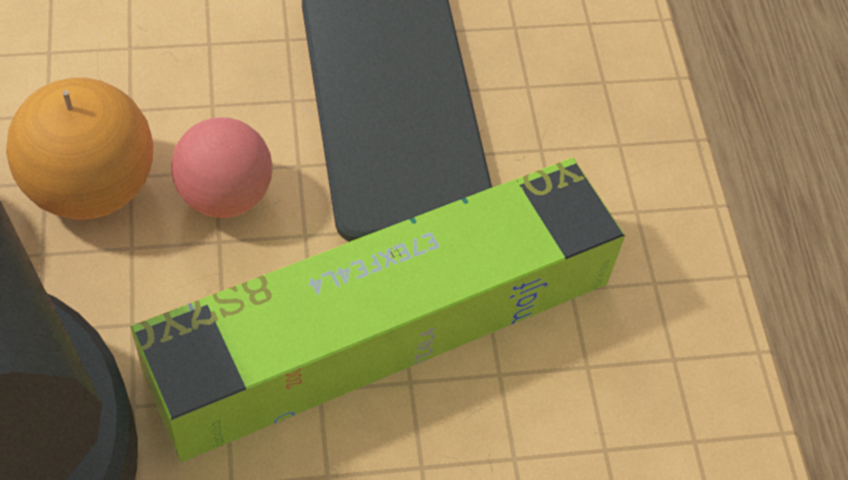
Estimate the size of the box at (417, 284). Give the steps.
True span ≈ 19.5 cm
Edge pixels: (152, 395), (605, 206)
Span in pixels = √((605 - 152)² + (395 - 206)²) = 491 px
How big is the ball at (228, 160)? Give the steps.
True span ≈ 4.2 cm
Edge pixels: (186, 202), (257, 132)
Span in pixels = √((257 - 186)² + (202 - 132)²) = 100 px
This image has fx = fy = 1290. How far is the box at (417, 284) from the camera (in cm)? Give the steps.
Distance = focal length · true span / span in pixels = 1290 · 19.5 / 491 = 51.2 cm
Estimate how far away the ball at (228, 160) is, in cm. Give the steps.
Distance = focal length · true span / span in pixels = 1290 · 4.2 / 100 = 54.2 cm
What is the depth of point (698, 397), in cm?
53.1
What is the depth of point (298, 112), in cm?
59.5
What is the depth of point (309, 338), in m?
0.487
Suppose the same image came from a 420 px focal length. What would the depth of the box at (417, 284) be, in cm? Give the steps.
Distance = focal length · true span / span in pixels = 420 · 19.5 / 491 = 16.7 cm
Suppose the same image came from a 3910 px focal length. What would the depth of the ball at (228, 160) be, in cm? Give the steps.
Distance = focal length · true span / span in pixels = 3910 · 4.2 / 100 = 164.2 cm
